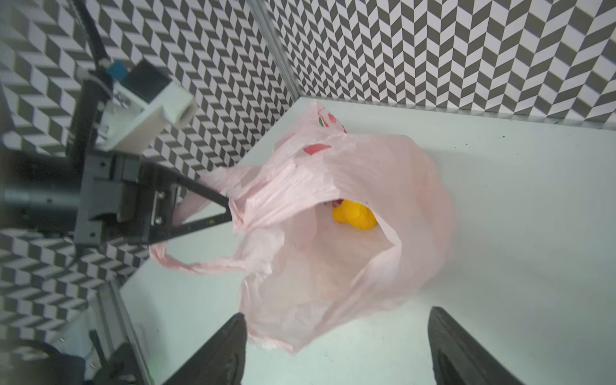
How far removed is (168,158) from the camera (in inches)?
22.06

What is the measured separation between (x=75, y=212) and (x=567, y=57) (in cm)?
59.7

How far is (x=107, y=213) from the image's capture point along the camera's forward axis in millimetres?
170

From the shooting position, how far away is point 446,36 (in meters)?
0.380

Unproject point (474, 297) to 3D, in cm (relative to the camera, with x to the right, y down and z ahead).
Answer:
(19.7, 12.2, 26.7)

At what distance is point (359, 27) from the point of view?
464 millimetres

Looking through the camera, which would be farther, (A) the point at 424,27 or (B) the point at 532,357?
(A) the point at 424,27

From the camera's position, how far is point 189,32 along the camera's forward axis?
511 millimetres

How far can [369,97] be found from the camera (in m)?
0.579

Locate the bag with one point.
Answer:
(333,266)

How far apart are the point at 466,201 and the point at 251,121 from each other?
2.030 feet

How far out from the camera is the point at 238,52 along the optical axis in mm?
609

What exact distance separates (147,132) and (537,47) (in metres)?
0.520

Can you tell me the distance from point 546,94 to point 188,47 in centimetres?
72.4

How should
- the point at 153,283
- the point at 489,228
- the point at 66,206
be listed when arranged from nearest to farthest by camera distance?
the point at 66,206
the point at 489,228
the point at 153,283

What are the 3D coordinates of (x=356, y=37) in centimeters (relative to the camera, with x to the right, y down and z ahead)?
(9.2, -32.4, 48.3)

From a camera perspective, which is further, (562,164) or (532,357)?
(562,164)

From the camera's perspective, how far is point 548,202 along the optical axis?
0.990ft
